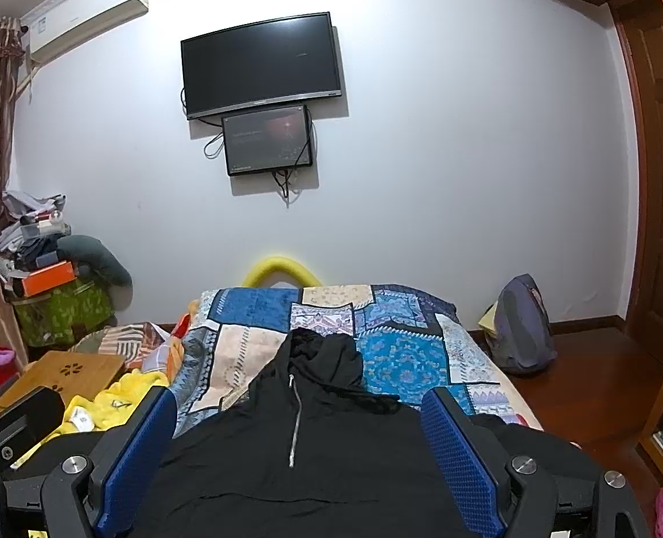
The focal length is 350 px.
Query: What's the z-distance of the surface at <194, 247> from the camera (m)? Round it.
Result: 1.69 m
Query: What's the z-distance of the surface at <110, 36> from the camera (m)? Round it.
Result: 1.38 m
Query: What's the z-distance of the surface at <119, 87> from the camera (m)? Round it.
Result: 1.46 m
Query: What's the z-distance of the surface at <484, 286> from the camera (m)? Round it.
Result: 1.69 m
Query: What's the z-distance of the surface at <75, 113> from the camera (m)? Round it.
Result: 1.49 m
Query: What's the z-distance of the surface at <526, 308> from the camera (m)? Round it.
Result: 1.48 m
